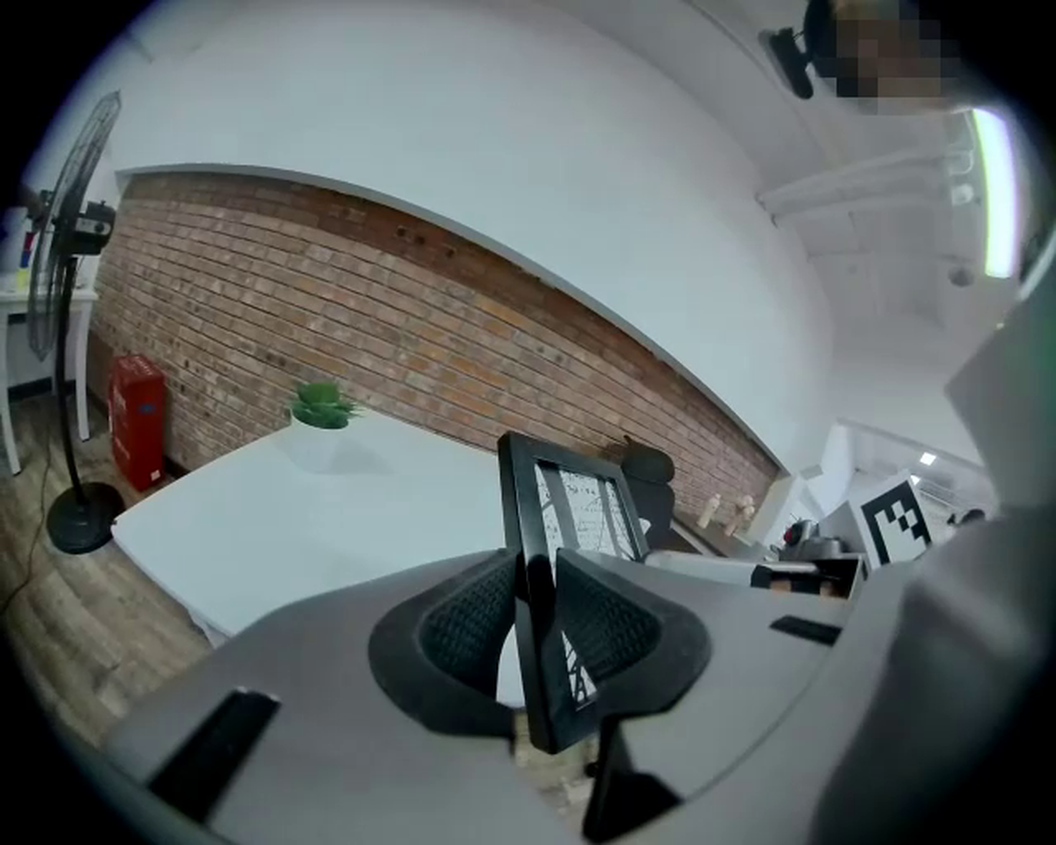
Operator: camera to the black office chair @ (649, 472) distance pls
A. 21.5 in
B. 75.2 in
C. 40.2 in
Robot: C.
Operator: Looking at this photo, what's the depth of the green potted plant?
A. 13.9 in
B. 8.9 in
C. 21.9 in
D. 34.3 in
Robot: A.
